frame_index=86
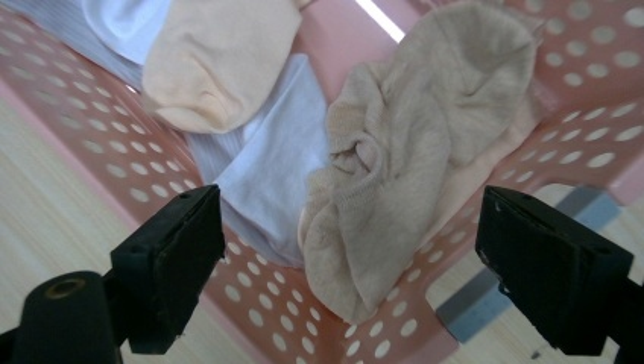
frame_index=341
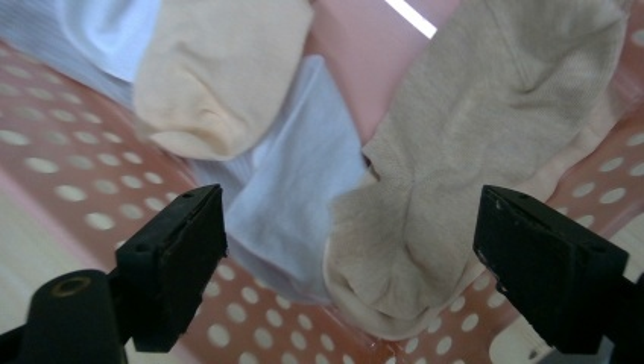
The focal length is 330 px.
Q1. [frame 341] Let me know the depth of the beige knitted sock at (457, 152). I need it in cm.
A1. 15.6 centimeters

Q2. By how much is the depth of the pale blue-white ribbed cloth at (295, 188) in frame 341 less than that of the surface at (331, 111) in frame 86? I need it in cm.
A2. 4.5 centimeters

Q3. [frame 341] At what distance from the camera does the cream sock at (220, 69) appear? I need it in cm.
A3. 15.5 centimeters

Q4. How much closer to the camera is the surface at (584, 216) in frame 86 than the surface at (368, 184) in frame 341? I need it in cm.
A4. 4.3 centimeters

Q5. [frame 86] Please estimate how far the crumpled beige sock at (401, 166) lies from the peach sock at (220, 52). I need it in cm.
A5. 12.1 centimeters

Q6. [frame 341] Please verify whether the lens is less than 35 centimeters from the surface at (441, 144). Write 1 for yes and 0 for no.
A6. 1

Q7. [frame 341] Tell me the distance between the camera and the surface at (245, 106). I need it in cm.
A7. 15.1 centimeters

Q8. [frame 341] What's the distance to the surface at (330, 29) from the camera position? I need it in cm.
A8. 17.1 centimeters

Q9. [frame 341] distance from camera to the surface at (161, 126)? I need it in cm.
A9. 16.2 centimeters

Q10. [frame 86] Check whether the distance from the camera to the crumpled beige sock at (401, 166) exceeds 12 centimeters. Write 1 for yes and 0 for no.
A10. 1

